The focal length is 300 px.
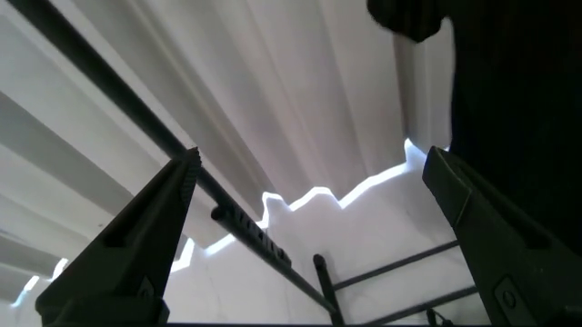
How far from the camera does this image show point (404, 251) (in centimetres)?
98.0

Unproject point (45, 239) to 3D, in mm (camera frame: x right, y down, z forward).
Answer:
(-850, 262, 1015)

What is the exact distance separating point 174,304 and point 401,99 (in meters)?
1.121

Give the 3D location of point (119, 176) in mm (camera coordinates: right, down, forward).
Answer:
(-505, 37, 874)

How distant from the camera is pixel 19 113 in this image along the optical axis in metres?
0.685

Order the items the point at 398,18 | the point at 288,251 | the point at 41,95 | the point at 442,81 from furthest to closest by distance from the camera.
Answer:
the point at 288,251 > the point at 442,81 > the point at 41,95 > the point at 398,18

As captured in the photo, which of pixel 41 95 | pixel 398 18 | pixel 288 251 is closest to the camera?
pixel 398 18

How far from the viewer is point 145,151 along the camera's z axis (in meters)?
0.836

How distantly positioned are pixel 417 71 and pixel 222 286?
1004 millimetres

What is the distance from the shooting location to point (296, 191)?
1154 millimetres

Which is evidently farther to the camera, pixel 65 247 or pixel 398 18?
pixel 65 247

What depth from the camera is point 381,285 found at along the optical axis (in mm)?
942

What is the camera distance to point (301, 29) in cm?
69.3

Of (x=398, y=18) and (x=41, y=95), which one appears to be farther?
(x=41, y=95)

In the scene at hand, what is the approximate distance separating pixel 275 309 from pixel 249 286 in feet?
0.428

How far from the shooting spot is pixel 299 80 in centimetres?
79.7

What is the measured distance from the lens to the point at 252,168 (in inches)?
40.72

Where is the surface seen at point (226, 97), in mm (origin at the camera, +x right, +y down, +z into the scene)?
(-166, -181, 796)

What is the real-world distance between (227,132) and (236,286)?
587 millimetres

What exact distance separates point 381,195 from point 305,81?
1.823ft

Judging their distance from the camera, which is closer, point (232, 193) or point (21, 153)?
point (21, 153)

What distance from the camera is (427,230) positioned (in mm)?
994

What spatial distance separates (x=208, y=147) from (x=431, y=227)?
2.572ft
